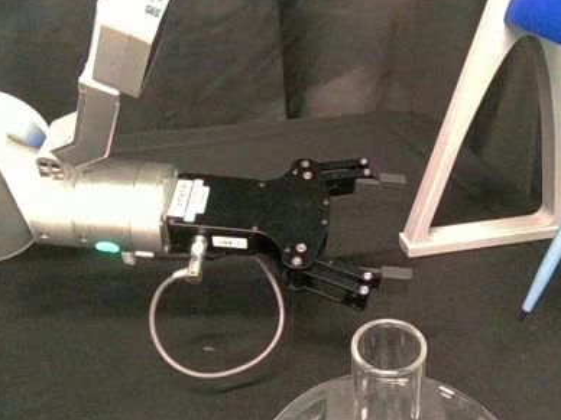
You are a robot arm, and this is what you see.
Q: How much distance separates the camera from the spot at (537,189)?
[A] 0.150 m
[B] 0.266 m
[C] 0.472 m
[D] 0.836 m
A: D
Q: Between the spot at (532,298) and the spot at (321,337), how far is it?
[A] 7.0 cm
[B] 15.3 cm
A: B
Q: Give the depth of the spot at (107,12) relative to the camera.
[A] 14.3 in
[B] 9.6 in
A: B
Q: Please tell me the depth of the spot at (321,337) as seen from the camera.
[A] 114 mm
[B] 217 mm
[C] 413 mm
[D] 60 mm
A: C
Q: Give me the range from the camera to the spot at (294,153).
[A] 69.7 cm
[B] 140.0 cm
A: A
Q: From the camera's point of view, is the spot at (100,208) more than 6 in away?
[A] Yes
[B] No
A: A
